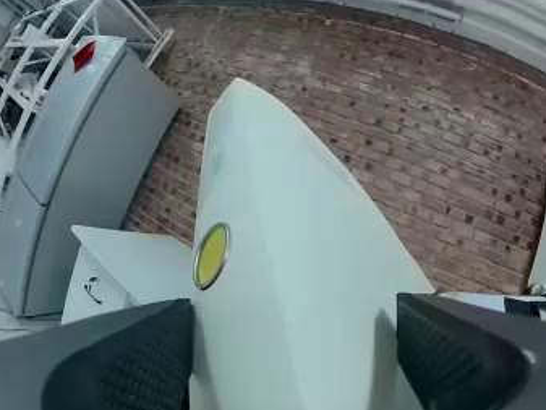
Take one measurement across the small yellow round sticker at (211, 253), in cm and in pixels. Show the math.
Actual size ≈ 2.7 cm
Edge pixels: (200, 289), (222, 224)
Size in the image = sqrt((222 - 200)^2 + (289 - 224)^2) = 69 px
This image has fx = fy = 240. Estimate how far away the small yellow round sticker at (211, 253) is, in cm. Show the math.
Depth = focal length * actual size / size in the image = 240 * 2.7 / 69 = 9.4 cm
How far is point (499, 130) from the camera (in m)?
1.082
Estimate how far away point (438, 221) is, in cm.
105.2
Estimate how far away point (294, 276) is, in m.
0.077
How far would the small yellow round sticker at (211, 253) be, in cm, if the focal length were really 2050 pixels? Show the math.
Depth = focal length * actual size / size in the image = 2050 * 2.7 / 69 = 80.2 cm
